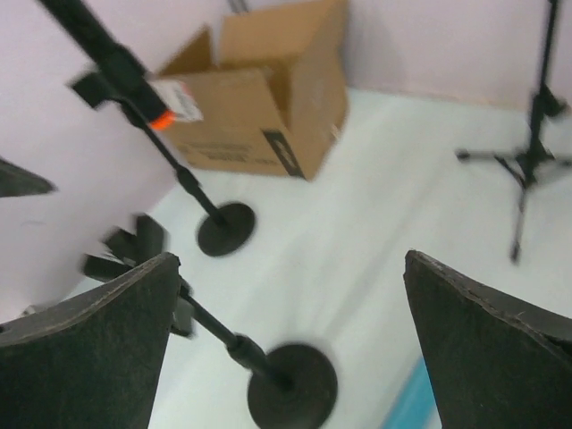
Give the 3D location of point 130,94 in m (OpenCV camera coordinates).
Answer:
(-0.175, -0.135, 0.433)

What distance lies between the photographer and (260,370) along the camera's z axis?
369 millimetres

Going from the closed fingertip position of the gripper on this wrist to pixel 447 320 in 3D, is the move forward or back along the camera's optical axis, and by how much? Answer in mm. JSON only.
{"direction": "back", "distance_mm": 40}

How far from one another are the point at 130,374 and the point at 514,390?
9.3cm

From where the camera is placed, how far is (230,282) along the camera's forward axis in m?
0.590

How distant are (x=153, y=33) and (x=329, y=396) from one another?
27.76 inches

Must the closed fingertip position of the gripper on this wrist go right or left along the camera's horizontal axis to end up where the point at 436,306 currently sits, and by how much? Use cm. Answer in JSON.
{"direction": "right", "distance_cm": 4.4}

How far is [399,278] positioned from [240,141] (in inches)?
13.36

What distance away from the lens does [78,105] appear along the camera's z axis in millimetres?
687

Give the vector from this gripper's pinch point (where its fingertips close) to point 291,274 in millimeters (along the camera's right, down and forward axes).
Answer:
(6, 70, 408)

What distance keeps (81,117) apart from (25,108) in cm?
8.7

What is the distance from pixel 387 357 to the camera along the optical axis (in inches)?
17.16

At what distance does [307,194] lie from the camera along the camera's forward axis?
0.648 meters

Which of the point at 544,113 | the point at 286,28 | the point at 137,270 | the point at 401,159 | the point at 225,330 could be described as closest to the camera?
the point at 137,270

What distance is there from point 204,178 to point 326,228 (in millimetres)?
316

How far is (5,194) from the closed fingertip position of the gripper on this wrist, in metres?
0.319

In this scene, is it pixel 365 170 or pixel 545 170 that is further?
pixel 365 170

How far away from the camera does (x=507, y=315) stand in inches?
3.30

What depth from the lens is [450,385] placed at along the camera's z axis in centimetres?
10.7

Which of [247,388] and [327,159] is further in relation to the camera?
[327,159]

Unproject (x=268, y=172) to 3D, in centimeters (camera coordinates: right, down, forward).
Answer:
(-3.1, -7.6, 69.6)

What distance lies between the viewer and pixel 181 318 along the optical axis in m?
0.221

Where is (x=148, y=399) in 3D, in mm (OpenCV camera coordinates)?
(-42, 57, 118)

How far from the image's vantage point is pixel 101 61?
404 millimetres

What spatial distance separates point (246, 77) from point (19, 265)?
0.545 m

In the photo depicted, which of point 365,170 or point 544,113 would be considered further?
point 365,170

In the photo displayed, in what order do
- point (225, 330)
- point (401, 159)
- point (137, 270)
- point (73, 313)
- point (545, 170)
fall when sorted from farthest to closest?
point (401, 159)
point (545, 170)
point (225, 330)
point (137, 270)
point (73, 313)
